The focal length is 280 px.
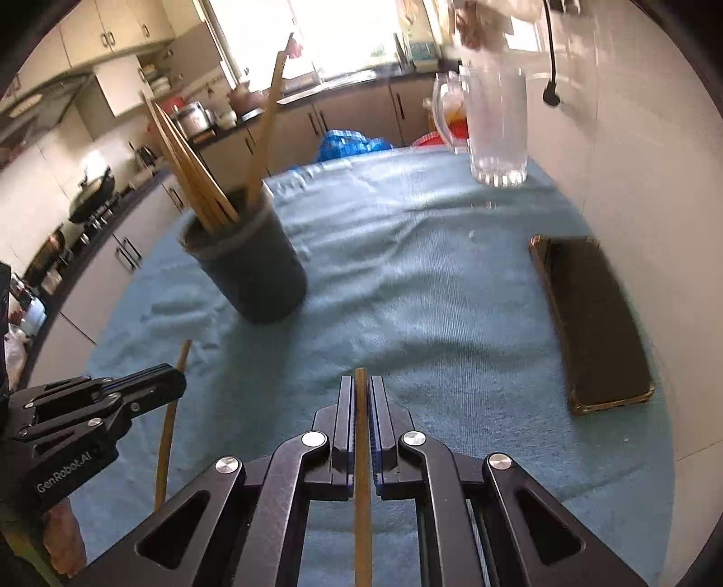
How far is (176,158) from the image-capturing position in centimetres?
17.2

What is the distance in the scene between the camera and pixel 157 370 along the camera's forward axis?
132 millimetres

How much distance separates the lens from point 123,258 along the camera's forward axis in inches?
32.27

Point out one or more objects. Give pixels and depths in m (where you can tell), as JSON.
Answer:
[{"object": "clear glass mug", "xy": [497, 131]}, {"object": "flat dark phone-like slab", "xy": [592, 316], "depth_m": 0.152}, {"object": "dark round cup", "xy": [257, 276], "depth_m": 0.200}]

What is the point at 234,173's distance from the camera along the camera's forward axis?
1.330 metres

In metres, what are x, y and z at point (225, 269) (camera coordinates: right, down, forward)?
(-0.096, -0.031, 0.186)

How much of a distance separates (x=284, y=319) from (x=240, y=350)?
0.049m

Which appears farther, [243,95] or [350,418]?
[243,95]

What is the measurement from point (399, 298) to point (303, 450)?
164mm

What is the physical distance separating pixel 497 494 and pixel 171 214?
148.4 cm

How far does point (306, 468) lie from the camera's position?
6.9 centimetres

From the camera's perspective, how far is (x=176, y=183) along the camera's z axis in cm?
108.2

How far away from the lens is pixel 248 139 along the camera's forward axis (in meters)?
1.165

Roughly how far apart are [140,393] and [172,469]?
0.379ft

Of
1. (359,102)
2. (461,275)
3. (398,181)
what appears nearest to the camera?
(461,275)

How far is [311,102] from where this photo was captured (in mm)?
1013

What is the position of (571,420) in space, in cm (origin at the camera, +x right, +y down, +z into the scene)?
(13.6, 6.9, 12.7)

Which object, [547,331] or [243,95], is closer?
[547,331]
